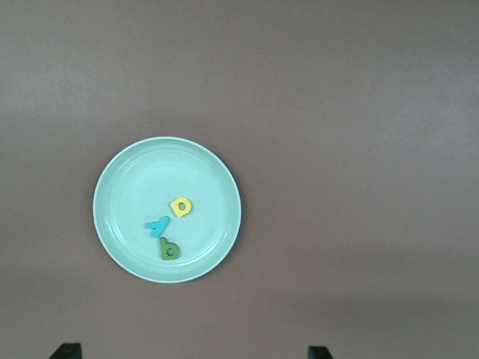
* **the blue plate seen at 158,171 est. width:** 19.7 centimetres.
